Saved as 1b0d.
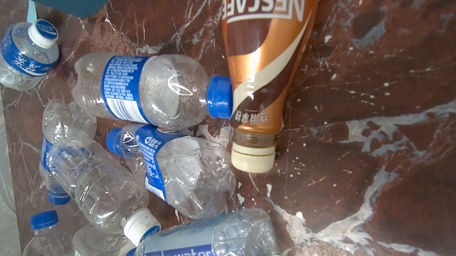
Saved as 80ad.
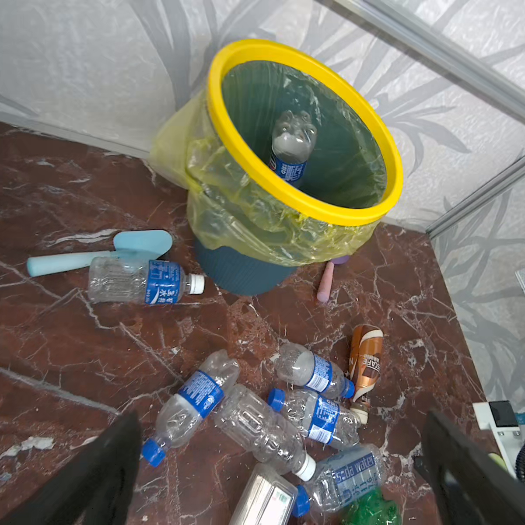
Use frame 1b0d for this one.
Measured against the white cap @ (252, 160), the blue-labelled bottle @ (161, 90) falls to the left in the image.
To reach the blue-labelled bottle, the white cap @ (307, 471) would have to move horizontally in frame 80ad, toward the left.
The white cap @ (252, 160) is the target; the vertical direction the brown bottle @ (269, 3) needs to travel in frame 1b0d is down.
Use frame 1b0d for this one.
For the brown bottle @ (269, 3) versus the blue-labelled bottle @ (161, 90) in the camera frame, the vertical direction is up.
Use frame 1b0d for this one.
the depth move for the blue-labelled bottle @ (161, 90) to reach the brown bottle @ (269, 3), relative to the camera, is closer
